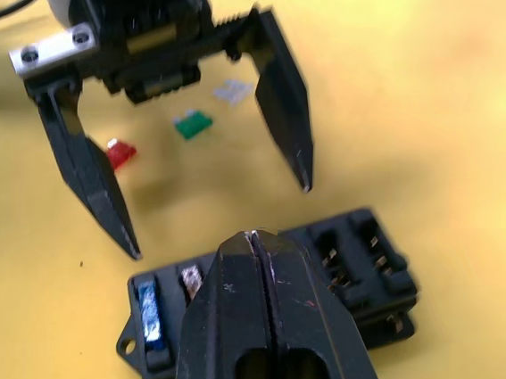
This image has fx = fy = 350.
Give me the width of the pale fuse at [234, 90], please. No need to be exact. 2 cm
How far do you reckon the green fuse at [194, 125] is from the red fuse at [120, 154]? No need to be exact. 4 cm
